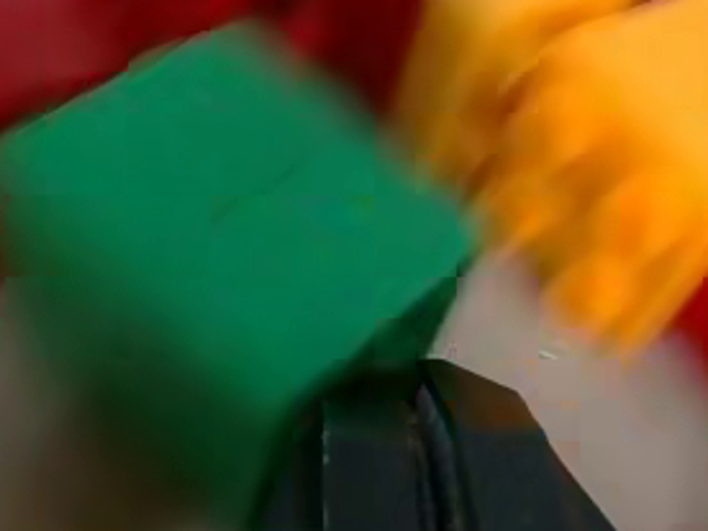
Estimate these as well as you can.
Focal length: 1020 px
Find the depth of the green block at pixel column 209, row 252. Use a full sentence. From the viewpoint of this photo, the green block at pixel column 209, row 252 is 0.091 meters away.
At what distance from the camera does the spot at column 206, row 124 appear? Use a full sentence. The spot at column 206, row 124 appears at a camera distance of 0.100 meters.
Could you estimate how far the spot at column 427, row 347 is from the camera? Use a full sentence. The camera sees the spot at column 427, row 347 at a depth of 0.102 meters.
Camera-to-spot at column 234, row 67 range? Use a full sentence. The estimated depth of the spot at column 234, row 67 from the camera is 0.105 meters.
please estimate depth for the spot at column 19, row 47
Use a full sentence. The distance from the camera to the spot at column 19, row 47 comes out to 0.108 meters.
